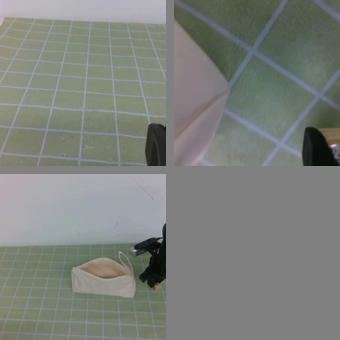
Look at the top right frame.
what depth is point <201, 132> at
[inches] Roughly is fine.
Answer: 5 inches
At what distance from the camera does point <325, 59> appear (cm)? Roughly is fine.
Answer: 14 centimetres
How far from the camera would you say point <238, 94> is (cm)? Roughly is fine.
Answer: 14 centimetres
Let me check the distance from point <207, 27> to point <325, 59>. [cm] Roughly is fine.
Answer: 8 centimetres
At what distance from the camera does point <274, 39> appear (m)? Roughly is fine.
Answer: 0.13 metres
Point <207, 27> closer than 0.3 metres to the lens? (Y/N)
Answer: Y
